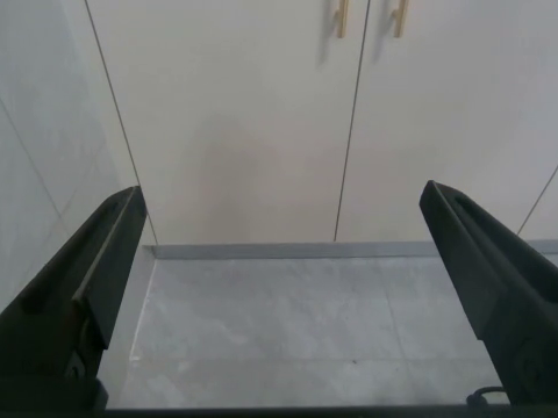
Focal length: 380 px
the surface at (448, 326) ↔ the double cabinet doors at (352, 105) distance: 527 millimeters
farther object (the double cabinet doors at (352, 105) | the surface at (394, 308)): the surface at (394, 308)
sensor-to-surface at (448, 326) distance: 830 millimeters
